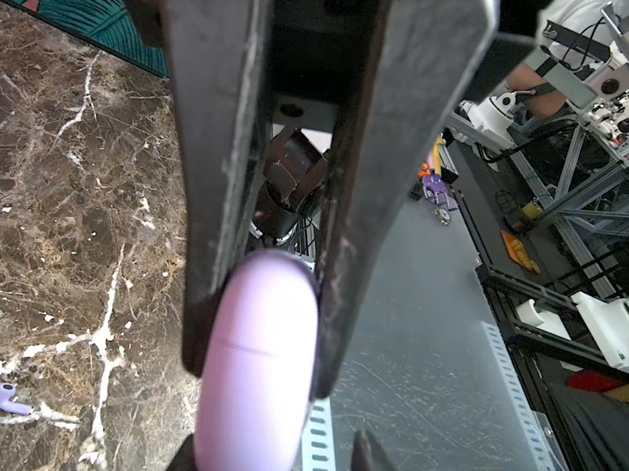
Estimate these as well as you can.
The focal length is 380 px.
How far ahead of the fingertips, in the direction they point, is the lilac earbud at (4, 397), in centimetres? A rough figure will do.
14 centimetres
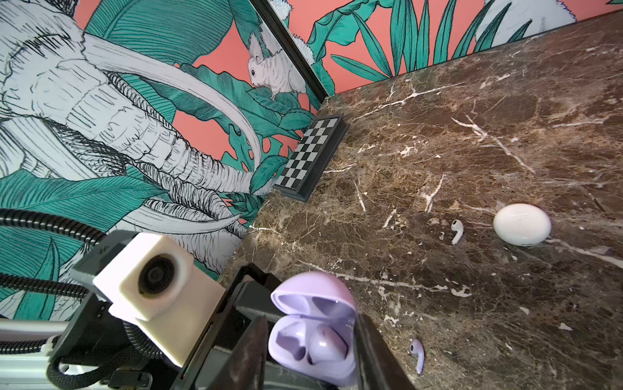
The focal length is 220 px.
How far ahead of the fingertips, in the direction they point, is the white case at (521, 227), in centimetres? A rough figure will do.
15 centimetres
